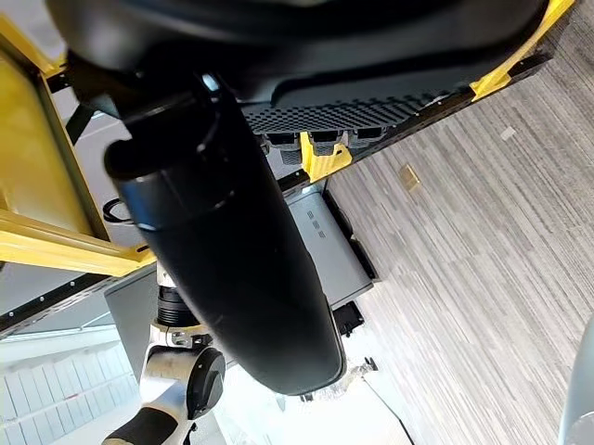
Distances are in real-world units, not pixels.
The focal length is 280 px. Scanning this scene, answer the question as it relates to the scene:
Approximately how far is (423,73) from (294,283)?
58mm

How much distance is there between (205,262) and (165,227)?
12 mm

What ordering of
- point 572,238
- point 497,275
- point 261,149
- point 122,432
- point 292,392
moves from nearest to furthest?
point 261,149 < point 292,392 < point 122,432 < point 572,238 < point 497,275

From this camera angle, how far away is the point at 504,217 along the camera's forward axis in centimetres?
89.7

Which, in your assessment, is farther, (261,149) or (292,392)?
(292,392)

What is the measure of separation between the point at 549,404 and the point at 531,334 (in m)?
0.35

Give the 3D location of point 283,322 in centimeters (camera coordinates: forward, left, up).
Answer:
(7.7, 0.3, -2.5)

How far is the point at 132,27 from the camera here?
0.147ft

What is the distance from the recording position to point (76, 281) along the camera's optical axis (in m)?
0.55

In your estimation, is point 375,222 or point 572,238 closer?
point 572,238

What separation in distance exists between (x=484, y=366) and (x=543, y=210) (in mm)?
1032

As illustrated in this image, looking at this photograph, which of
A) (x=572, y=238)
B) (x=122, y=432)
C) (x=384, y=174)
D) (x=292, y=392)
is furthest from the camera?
(x=384, y=174)

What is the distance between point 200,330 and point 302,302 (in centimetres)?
36.4

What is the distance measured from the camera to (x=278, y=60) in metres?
0.05

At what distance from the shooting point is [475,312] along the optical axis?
1.29 meters

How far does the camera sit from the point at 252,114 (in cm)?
7.1

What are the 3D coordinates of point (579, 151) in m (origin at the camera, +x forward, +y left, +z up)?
(0.623, -0.643, 0.181)

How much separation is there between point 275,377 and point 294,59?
8.6cm

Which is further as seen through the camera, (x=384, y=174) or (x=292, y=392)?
(x=384, y=174)

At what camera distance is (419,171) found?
3.891ft

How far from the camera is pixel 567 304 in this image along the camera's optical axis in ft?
2.73

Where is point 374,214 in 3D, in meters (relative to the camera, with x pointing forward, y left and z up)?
(1.809, -0.511, 0.110)

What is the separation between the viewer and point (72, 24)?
0.05 metres
